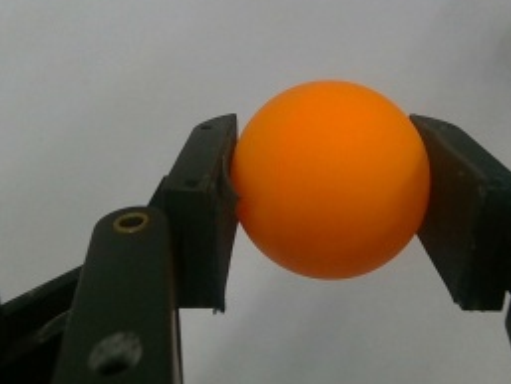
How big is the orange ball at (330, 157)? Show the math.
True span: about 4.2 cm
Edges: (330, 82), (330, 277)
Span in pixels = 277 - 82 = 195 px
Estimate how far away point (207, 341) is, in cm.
19.7
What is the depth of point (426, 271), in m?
0.229
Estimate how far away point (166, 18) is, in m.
0.259
